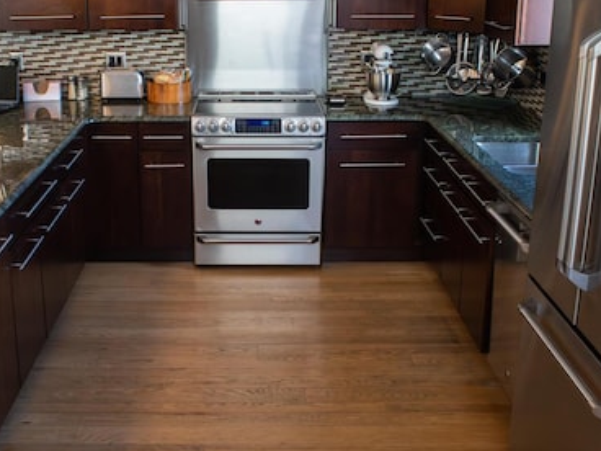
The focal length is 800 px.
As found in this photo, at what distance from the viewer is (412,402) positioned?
3.37 metres

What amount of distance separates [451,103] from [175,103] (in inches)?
64.9

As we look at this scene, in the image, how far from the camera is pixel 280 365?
3.63 metres

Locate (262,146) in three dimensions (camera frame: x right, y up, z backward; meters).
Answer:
(-0.22, 0.44, -4.46)

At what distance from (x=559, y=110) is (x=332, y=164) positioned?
2278 mm

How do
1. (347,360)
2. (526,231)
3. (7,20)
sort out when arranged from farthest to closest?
(7,20), (347,360), (526,231)

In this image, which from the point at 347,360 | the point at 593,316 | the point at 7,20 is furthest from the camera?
the point at 7,20

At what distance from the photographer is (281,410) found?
3.28 m

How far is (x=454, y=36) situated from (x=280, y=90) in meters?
1.12

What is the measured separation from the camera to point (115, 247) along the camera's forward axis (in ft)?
15.4

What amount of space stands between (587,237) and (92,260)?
10.7 feet

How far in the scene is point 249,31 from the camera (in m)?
4.93

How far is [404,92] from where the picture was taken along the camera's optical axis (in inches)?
199

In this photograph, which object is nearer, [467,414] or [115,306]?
[467,414]

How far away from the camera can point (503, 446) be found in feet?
10.2

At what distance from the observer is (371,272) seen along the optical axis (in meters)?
4.69

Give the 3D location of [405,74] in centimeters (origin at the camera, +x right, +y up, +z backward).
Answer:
(66, 95, -502)

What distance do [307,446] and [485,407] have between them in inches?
31.1

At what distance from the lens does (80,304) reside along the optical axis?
418 centimetres

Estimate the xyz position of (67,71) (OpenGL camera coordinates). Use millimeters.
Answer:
(-1476, 978, -4962)

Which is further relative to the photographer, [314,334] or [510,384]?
[314,334]

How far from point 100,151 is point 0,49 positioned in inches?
43.0

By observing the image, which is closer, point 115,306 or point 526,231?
point 526,231
